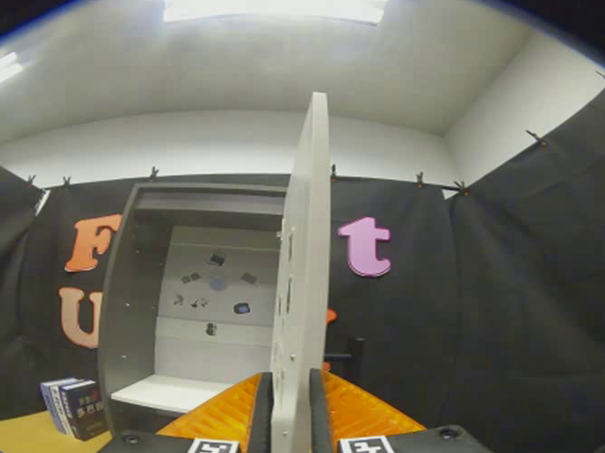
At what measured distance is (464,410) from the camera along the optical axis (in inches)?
30.66

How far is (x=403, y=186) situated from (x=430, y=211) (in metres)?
0.19

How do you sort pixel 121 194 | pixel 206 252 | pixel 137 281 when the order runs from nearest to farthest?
pixel 137 281
pixel 206 252
pixel 121 194

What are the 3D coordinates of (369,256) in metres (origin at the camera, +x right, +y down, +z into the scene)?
(0.262, 0.127, 1.124)

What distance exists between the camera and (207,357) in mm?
791

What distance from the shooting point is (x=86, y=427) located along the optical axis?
536mm

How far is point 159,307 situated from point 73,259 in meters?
0.65

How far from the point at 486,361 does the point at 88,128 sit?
398.5cm

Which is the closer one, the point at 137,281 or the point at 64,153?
the point at 137,281

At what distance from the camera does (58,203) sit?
121.7cm

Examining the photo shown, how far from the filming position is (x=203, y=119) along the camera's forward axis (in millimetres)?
2823

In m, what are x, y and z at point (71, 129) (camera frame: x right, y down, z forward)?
(-2.614, -1.458, 2.493)

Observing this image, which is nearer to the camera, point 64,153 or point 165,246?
point 165,246

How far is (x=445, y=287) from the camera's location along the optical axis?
1.07 m

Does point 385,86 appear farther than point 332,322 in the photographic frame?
Yes

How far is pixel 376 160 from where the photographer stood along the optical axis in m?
2.97

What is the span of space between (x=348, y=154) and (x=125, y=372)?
2.84 metres

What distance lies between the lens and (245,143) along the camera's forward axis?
277.3cm

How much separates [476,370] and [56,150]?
4.05 metres

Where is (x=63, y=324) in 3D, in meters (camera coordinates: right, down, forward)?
(-1.067, 0.443, 0.934)

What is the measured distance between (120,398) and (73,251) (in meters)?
0.92

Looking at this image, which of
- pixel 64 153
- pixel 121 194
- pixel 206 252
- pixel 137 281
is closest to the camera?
pixel 137 281

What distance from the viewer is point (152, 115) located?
2758mm
